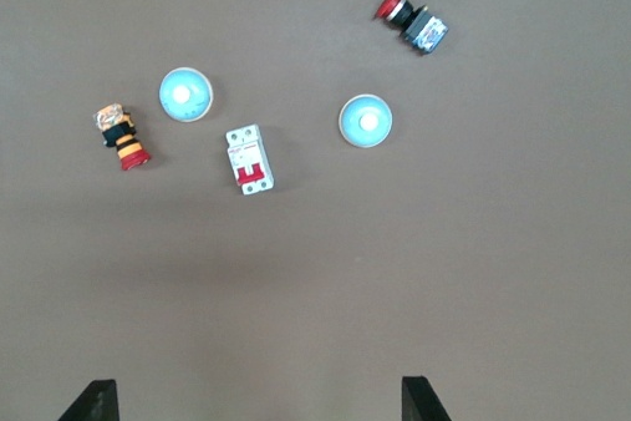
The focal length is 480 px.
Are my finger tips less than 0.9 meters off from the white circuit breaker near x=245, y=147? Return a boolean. True
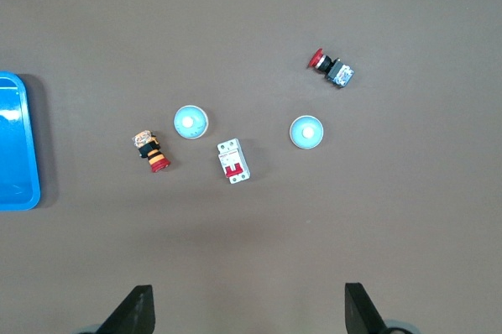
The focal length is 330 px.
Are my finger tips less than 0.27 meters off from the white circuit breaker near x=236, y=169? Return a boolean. False
